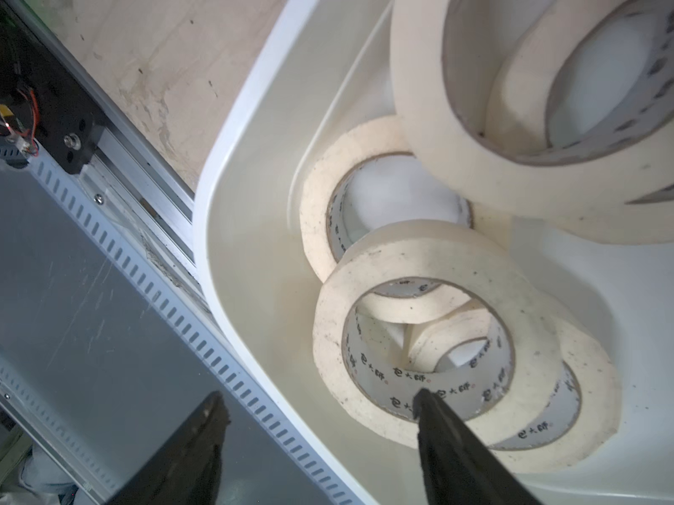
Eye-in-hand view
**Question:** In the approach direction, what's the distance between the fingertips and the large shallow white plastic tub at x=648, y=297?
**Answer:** 7.8 centimetres forward.

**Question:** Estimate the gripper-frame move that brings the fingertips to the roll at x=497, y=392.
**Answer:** Move the gripper 8.3 centimetres to the right, 3.0 centimetres down and 3.2 centimetres forward.

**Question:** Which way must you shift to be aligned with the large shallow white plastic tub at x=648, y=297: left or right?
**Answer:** My answer: right.

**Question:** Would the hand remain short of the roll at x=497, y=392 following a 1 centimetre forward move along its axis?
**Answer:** yep

